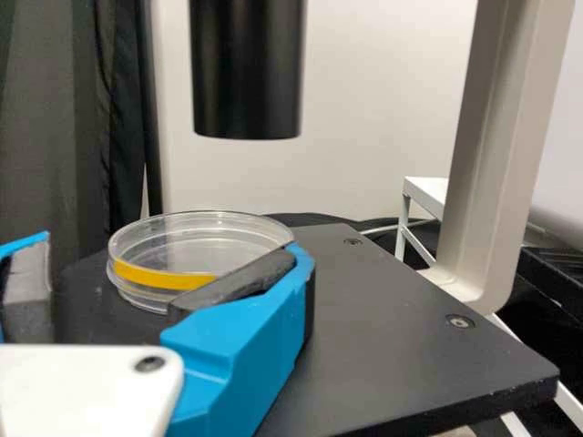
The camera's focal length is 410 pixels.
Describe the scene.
A clear round dish with a yellow strip on its side sits on a flat black platform, beneath a black cylinder that hangs from above. Blue gripper fingers with dark pads reach in from the left and bottom, near the dish. Behind are a pale upright support, a light wall and a dark curtain.
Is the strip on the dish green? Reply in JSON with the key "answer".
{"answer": "no"}
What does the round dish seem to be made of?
Clear plastic or glass
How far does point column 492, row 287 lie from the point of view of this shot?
about 22.5 centimetres
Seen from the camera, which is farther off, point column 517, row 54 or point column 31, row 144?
point column 31, row 144
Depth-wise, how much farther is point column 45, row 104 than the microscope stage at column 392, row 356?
about 57.3 centimetres
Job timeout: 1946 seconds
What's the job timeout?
1946 seconds
